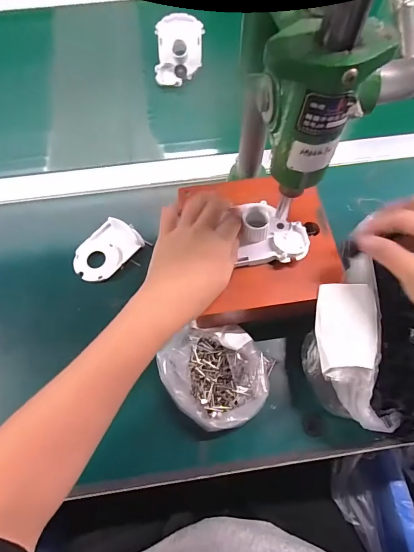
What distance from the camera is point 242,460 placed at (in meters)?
0.350

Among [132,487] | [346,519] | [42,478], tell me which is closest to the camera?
[42,478]

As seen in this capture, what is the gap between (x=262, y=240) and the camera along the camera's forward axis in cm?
35.3

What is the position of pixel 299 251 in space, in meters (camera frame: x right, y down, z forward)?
(0.089, -0.023, 0.348)

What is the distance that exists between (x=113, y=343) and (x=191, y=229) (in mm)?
116

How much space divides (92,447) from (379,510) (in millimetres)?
407

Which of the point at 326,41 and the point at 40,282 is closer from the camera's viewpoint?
the point at 326,41

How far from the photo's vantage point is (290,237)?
355mm

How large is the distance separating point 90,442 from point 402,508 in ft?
1.358

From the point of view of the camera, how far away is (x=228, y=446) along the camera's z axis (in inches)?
13.93

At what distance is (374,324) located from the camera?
0.313 m

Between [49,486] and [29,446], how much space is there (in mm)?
36

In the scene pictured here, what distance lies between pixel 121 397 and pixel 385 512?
15.96 inches

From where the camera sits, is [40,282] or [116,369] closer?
[116,369]

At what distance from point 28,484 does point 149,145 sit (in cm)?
42.4

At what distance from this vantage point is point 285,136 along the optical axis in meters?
0.246

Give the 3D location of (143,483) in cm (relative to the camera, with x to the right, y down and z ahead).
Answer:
(-5.9, 19.2, 33.5)

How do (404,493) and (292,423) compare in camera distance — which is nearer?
(292,423)

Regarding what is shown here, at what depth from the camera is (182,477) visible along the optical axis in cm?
34.1

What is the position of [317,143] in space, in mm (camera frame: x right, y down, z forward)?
(73, -87, 238)

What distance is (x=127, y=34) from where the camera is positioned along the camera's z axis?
24.25 inches

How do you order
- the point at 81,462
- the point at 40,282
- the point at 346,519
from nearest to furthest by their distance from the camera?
1. the point at 81,462
2. the point at 40,282
3. the point at 346,519

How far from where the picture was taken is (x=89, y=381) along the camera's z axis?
280 mm
